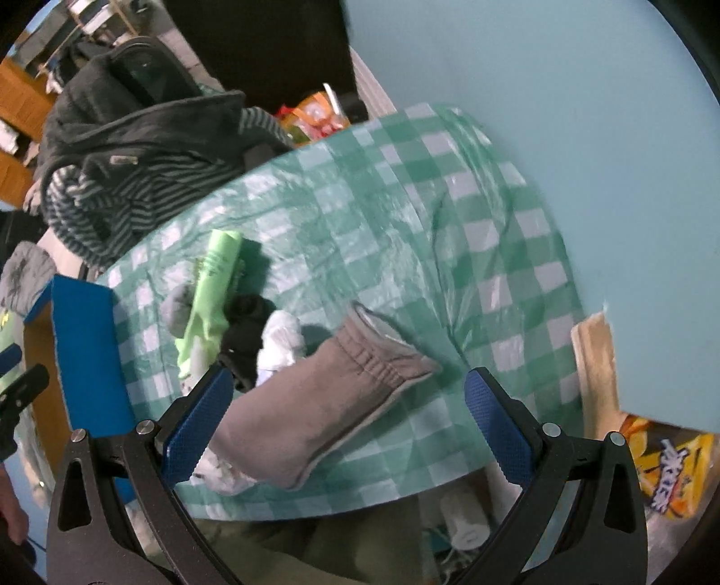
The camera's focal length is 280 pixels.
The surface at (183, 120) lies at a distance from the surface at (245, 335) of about 35.4cm.
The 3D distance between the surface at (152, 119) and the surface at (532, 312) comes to 57.2cm.
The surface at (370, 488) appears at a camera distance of 21.7cm.
